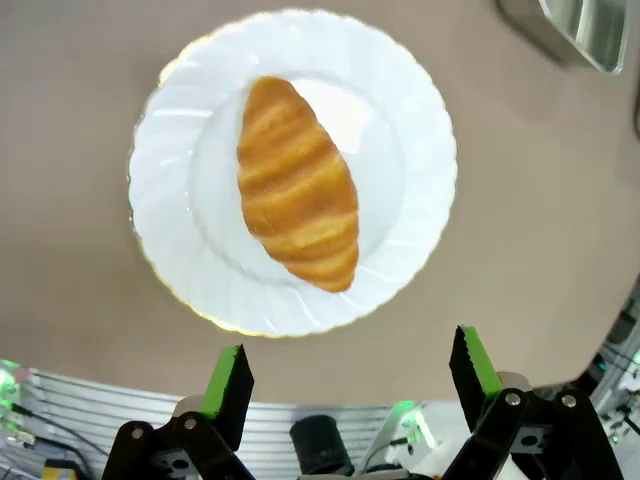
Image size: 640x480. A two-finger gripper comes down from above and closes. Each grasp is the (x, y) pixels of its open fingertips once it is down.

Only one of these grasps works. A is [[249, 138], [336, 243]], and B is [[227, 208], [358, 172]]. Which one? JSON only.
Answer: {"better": "B", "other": "too_narrow"}

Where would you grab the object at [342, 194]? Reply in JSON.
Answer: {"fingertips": [[223, 207], [365, 182]]}

